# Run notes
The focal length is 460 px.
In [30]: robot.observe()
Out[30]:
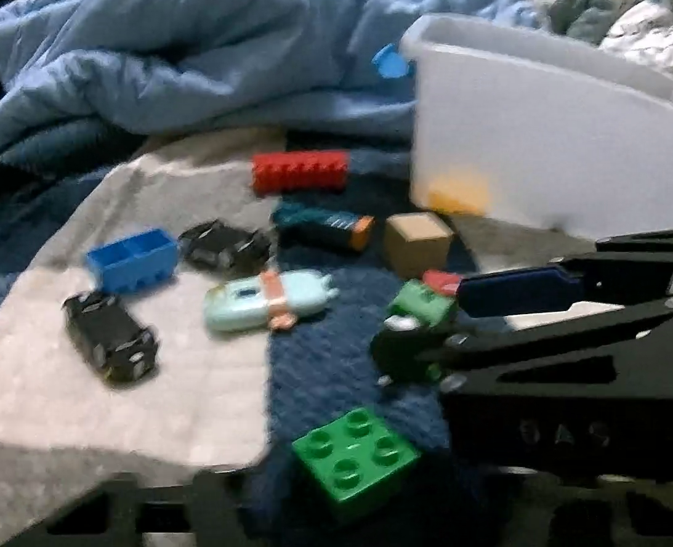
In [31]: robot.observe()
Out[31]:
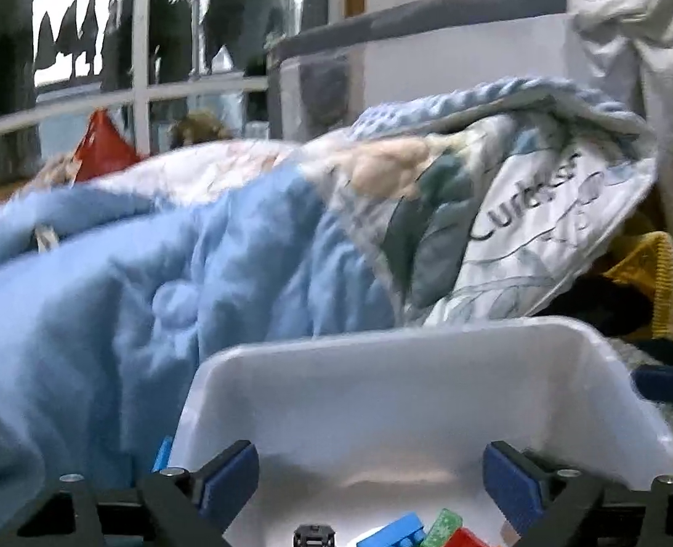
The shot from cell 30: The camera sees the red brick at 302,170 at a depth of 13.5 in.
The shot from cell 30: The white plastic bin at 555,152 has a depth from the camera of 11.7 in.
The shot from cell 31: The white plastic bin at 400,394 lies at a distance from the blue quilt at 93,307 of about 8.5 in.
